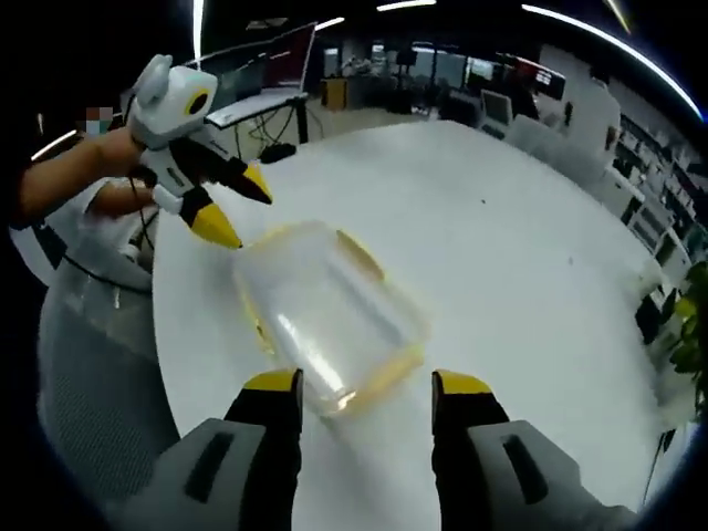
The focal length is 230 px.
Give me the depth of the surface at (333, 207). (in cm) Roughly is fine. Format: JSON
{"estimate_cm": 37}

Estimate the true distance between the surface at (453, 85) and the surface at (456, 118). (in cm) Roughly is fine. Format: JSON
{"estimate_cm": 66}

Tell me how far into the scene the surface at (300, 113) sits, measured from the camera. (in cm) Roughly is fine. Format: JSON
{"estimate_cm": 69}

